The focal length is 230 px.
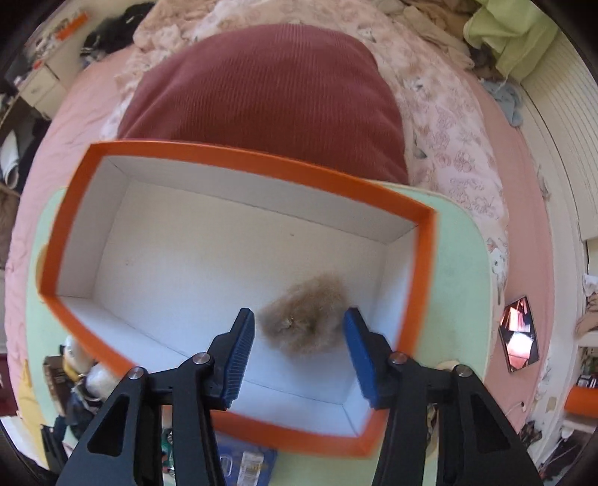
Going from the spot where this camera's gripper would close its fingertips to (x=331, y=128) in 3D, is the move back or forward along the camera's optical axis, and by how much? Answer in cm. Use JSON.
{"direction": "forward", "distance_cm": 4.1}

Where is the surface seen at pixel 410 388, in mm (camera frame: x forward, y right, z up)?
(60, 37, -44)

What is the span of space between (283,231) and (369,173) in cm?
8.8

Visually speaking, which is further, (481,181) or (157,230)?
(481,181)

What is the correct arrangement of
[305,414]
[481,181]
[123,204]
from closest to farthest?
1. [305,414]
2. [123,204]
3. [481,181]

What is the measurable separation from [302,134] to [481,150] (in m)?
0.343

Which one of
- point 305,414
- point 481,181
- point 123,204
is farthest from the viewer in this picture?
point 481,181

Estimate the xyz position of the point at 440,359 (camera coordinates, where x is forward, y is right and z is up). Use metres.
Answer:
(0.147, 0.116, -0.086)

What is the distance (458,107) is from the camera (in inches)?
12.05

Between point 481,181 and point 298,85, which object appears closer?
point 298,85

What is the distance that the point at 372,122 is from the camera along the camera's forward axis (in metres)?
0.182

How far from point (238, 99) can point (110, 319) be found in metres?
0.217

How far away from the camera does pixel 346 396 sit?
0.139 meters

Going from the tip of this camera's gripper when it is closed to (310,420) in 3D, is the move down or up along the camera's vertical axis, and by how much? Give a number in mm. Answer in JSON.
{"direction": "down", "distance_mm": 65}

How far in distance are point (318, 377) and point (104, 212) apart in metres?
0.226

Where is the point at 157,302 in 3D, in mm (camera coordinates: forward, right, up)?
(150, -109, -38)

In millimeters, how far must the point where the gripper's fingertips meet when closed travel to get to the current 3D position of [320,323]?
23

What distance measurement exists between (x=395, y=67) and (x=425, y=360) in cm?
54.6

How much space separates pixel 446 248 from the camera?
163 millimetres

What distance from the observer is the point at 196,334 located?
145 millimetres

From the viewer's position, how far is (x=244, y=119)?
161 millimetres

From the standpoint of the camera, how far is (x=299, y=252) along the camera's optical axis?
0.156 meters

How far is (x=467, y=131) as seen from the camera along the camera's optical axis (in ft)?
0.939

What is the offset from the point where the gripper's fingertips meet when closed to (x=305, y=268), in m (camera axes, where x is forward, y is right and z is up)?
(0.025, 0.003, 0.027)

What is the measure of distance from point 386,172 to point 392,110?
0.090 meters

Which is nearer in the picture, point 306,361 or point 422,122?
point 306,361

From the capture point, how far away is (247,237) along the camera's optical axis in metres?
0.158
